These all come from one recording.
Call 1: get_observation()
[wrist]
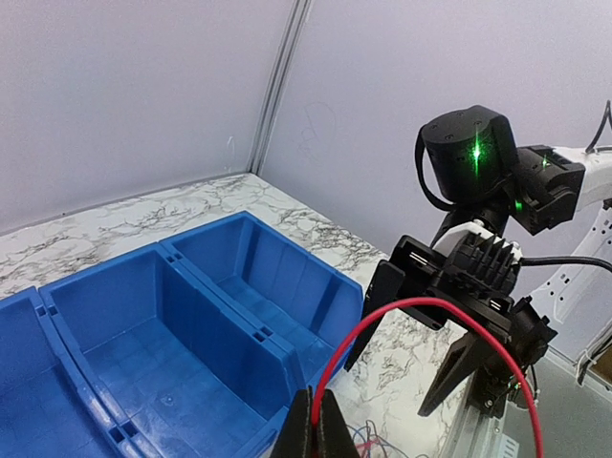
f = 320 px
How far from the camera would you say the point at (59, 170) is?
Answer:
45.9 centimetres
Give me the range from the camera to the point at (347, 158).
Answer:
76.7 centimetres
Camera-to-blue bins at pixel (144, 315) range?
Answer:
36.5 centimetres
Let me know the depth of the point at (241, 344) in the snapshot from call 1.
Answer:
29.3 centimetres
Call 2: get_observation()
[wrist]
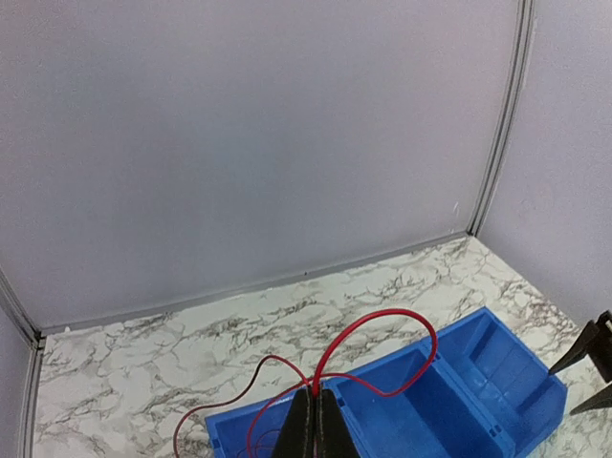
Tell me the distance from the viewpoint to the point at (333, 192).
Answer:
63.8 centimetres
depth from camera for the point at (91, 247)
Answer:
48.7 centimetres
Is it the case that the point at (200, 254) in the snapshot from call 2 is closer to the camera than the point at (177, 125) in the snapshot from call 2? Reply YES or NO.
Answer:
NO
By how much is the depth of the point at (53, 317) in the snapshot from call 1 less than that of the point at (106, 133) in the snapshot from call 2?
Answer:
19.2 centimetres
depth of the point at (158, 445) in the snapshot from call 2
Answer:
36.8 centimetres
